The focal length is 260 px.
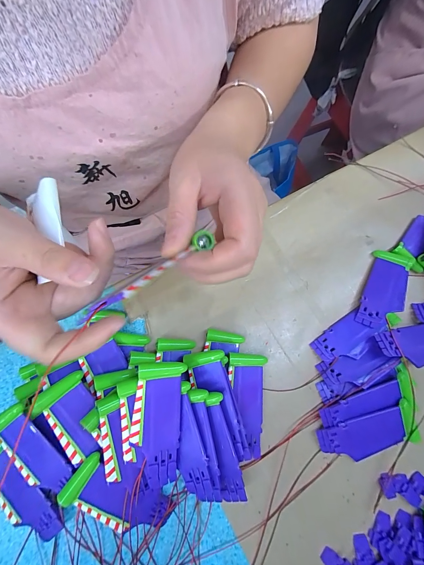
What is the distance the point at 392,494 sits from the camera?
8.94 inches

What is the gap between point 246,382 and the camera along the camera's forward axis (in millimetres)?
244

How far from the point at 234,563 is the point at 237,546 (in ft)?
0.039

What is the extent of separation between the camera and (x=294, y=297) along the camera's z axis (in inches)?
10.94

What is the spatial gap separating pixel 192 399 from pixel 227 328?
79 mm

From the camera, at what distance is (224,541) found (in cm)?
21.9

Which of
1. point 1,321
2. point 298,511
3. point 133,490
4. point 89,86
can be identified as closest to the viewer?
point 1,321

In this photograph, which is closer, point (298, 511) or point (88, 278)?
point (88, 278)

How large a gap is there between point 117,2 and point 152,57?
3.0 cm

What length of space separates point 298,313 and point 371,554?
0.206 meters

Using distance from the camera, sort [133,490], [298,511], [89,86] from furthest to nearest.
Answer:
1. [298,511]
2. [133,490]
3. [89,86]

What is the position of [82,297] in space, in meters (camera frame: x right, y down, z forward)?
(-0.080, 0.009, 0.160)

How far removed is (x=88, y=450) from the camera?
8.19 inches

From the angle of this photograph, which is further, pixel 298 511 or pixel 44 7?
pixel 298 511

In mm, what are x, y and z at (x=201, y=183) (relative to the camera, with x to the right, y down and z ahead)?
(-7, -63, 165)

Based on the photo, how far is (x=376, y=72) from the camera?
0.576 metres

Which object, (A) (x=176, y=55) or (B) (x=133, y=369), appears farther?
(B) (x=133, y=369)

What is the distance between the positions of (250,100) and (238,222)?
0.455 feet

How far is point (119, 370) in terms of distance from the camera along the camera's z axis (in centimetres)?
23.3

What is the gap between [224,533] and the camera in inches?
8.70

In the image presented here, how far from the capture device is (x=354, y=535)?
0.223 meters

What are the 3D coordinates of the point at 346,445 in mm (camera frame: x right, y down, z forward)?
(122, 148, 235)

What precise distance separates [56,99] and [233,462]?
0.298 m
